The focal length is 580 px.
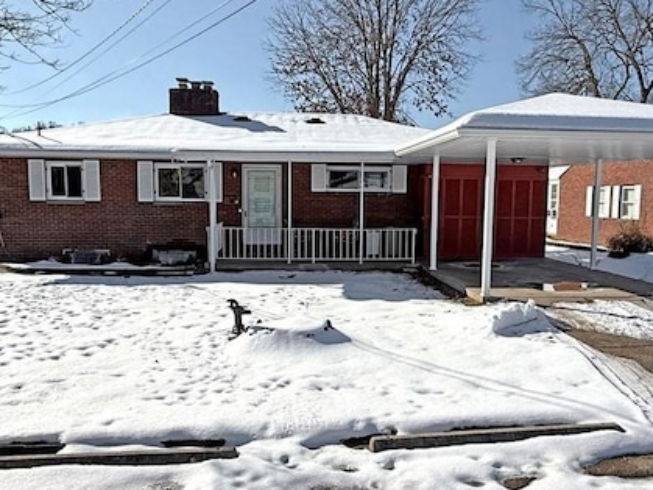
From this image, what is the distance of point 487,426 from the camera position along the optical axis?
4.17 m

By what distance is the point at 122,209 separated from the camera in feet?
44.2

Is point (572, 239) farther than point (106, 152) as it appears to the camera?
Yes

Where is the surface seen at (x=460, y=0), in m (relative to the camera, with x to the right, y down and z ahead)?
(6.17, -11.20, 26.63)

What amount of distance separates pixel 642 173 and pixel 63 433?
58.5 feet

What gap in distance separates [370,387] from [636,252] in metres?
13.8

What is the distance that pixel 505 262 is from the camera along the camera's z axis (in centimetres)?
1284

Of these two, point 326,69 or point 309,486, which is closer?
point 309,486

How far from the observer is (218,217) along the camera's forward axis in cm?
1376

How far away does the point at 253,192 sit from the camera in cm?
1390

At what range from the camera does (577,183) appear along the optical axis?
2116 centimetres

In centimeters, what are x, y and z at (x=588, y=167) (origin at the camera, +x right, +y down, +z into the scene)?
(923, -271, 2020)

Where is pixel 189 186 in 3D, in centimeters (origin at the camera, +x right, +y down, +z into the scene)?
(-319, -136, 1367)

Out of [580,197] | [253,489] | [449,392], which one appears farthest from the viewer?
[580,197]

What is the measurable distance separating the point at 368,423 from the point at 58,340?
13.4ft

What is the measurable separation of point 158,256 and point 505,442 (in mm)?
10384

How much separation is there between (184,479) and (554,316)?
18.6 ft

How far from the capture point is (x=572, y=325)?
7094 millimetres

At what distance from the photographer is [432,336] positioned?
6.65 m

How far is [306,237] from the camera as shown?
44.5ft

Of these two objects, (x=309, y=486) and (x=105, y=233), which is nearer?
(x=309, y=486)

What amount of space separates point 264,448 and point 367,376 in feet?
5.22

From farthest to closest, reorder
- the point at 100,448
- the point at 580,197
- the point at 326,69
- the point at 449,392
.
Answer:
the point at 326,69 → the point at 580,197 → the point at 449,392 → the point at 100,448
